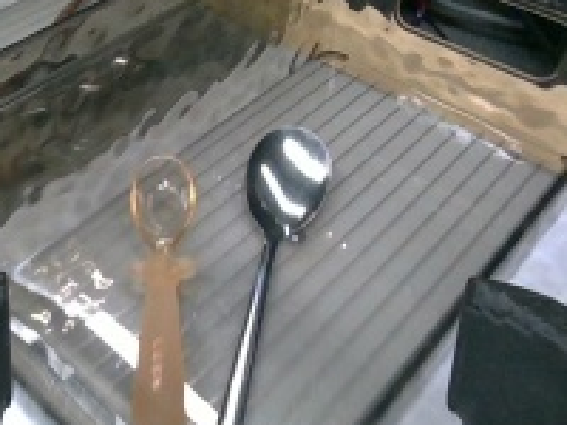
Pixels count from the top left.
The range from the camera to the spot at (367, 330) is 24 cm.
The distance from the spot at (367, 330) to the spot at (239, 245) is 6 cm.
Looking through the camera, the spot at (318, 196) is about 26 cm away.
